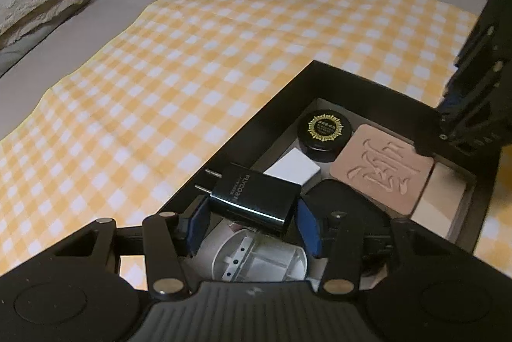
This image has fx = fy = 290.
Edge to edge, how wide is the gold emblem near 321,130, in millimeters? 31
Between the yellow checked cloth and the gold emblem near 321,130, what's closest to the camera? gold emblem
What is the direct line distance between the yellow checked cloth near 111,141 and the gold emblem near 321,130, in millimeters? 247
